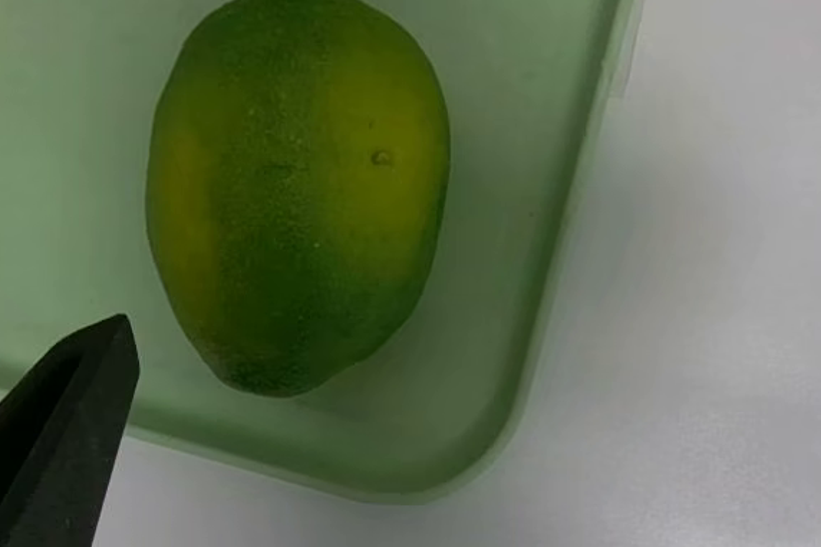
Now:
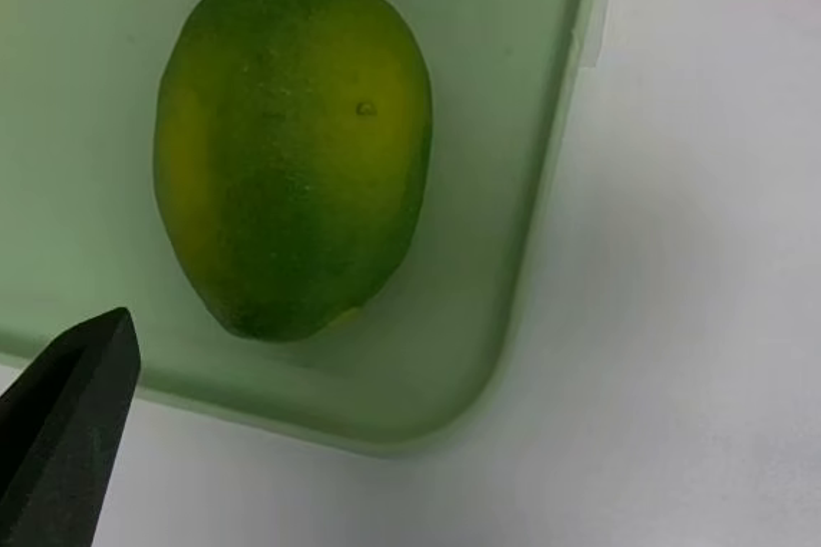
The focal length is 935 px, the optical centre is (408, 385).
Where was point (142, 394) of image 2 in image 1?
[136, 425]
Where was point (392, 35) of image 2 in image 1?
[412, 71]
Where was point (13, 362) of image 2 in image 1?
out of view
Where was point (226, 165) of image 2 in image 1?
[227, 218]
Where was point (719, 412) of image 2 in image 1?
[742, 470]
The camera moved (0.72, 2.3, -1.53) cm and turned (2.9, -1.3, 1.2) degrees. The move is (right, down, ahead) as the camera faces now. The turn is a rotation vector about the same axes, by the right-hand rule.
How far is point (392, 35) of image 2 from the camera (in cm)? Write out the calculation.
Match in image 1: (412, 71)
Lens distortion: small
Without the rotation = (412, 71) rotated by (-2.9, 1.3, -1.2) degrees = (427, 123)
Disparity in y = 123 - 35 = 88 px
Pixels from centre = 123 - 385 = -262 px
Depth = (focal length * move down - pixels from centre * move ahead) / disparity = (935 * 2.3 - (-262) * (-1.53)) / 88 = (2150.5 - 400.86) / 88 = 1749.64 / 88 = 19.9 cm
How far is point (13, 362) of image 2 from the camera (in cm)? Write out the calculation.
Match in image 1: out of view, so can't triangulate
Estimated depth ~ 26.4 cm
